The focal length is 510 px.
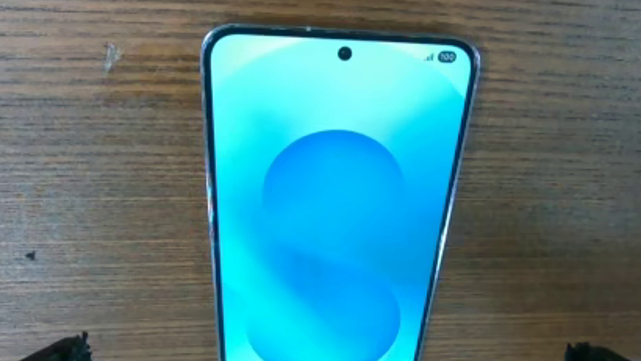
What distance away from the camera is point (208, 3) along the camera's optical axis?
0.419ft

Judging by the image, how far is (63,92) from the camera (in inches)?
5.31

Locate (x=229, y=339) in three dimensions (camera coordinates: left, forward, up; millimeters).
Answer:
(30, 169, -53)

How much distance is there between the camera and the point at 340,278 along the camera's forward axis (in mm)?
159

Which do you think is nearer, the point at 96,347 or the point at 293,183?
the point at 293,183

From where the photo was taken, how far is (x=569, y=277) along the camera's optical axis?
0.178 meters

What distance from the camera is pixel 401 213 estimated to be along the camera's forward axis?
148 millimetres

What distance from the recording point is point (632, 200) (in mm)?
165

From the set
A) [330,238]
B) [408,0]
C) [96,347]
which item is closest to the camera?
[408,0]

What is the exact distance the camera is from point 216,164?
139mm

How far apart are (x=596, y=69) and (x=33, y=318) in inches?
7.52

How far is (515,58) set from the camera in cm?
14.0

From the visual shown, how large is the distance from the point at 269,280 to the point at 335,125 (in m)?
0.054

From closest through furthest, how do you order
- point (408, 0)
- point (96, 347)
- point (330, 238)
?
point (408, 0) → point (330, 238) → point (96, 347)

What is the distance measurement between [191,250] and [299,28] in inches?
3.02

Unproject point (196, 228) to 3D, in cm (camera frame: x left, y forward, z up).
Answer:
(3.8, 15.6, -1.5)

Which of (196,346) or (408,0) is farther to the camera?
(196,346)

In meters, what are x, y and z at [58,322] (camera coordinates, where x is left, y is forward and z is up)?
(0.086, 0.169, -0.047)

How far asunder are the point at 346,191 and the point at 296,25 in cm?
4.7

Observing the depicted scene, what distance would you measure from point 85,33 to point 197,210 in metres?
0.056

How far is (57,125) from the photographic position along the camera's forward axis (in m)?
0.139

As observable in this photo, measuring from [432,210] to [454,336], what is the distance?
65 mm

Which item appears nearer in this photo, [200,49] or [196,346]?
[200,49]
